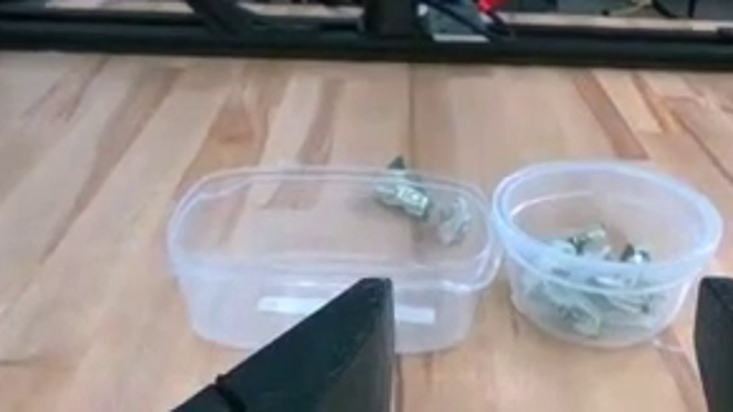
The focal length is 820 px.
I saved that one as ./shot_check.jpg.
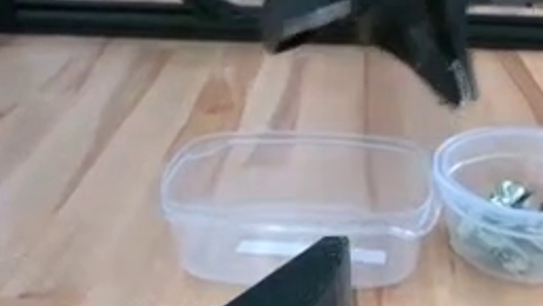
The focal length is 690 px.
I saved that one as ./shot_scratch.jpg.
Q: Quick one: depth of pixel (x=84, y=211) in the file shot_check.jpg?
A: Looks like 48.1 cm.
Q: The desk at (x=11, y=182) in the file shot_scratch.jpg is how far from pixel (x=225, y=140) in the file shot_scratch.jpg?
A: That's roughly 13.5 cm.
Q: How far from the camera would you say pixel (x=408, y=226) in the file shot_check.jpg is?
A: Its depth is about 46.3 cm.
